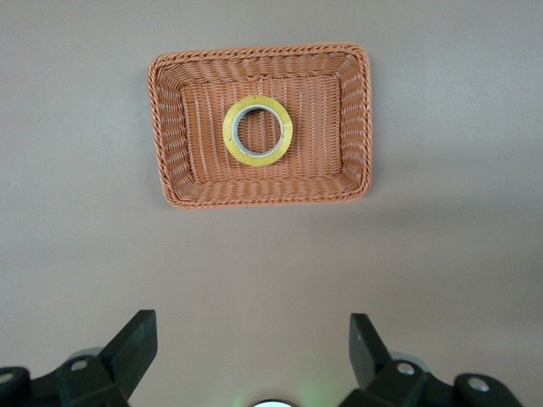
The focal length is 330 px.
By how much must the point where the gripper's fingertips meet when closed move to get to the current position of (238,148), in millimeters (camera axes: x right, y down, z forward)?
(-47, -158, 374)

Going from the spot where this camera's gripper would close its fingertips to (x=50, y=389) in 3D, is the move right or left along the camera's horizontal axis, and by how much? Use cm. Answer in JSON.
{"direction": "left", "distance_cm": 5.9}

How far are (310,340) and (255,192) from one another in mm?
334

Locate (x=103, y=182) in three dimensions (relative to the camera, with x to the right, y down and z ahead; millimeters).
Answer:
(-315, -45, 605)

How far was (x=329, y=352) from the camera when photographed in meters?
0.68

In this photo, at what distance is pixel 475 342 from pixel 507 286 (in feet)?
0.44

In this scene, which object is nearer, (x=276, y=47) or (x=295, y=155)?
(x=276, y=47)

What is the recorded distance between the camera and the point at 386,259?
2.074ft

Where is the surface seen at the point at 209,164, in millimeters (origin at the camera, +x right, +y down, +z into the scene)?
(-117, -76, 592)

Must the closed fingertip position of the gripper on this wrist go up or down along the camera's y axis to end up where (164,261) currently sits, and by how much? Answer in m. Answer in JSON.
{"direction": "down", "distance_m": 0.044}

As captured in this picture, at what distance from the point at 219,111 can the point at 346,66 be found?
225mm

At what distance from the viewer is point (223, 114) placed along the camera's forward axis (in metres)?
0.57

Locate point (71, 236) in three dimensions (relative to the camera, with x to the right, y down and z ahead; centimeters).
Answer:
(-39.0, 5.7, 62.8)

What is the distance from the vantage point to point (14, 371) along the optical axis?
10.6 cm

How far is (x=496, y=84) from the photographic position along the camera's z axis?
1.849 feet

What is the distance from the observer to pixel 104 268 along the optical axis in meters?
0.64

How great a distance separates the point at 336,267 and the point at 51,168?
0.56 m

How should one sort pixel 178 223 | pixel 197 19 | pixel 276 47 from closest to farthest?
pixel 276 47 → pixel 197 19 → pixel 178 223

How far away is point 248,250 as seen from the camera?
0.63 m

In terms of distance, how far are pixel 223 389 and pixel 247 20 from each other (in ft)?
2.37

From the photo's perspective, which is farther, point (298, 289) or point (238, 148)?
point (298, 289)

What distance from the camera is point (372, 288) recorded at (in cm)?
64.6

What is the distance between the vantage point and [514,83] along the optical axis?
563 millimetres

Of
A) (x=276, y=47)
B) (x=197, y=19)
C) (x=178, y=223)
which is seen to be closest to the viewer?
(x=276, y=47)

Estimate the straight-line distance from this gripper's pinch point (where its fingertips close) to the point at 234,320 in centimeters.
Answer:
53.0

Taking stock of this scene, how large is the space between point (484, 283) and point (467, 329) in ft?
0.34

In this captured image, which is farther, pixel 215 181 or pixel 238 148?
pixel 215 181
